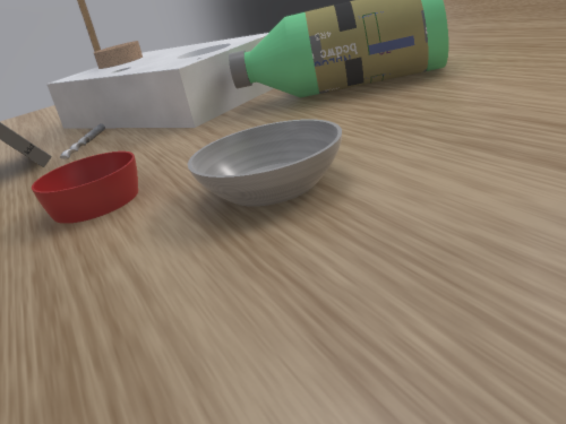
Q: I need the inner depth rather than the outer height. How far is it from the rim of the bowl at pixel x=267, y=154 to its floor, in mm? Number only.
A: 20
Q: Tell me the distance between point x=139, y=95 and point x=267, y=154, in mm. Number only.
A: 209
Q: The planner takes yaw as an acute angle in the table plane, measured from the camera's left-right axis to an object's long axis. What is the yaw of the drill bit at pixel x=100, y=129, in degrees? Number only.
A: 87
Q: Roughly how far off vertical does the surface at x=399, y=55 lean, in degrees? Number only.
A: 20
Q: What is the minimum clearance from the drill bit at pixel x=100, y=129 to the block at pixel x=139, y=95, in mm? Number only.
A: 5
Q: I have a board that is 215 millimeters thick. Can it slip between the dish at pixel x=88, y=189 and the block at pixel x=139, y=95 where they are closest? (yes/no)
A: No.
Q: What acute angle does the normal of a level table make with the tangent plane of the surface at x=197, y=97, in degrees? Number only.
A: 0
